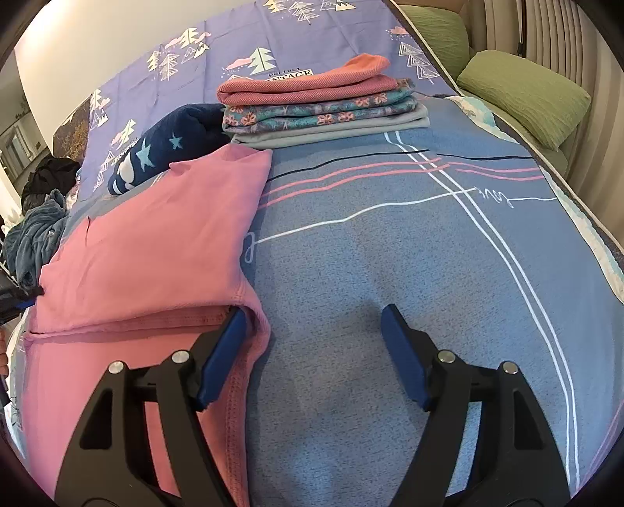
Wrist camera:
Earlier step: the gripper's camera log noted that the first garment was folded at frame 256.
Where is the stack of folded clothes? The stack of folded clothes is on the bed, next to the rolled-up navy cloth with stars.
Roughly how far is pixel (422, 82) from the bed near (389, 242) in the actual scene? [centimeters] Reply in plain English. In the real scene, pixel (422, 82) and the bed near (389, 242) are separated by 71.8 cm, point to point.
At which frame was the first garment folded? Frame 256.
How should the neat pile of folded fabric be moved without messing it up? Support it from underneath and keep it level.
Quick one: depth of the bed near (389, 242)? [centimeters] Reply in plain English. By my estimate, the bed near (389, 242) is 13.9 cm from the camera.
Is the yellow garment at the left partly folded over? The garment at the left is pink, not yellow, and it is partly folded over.
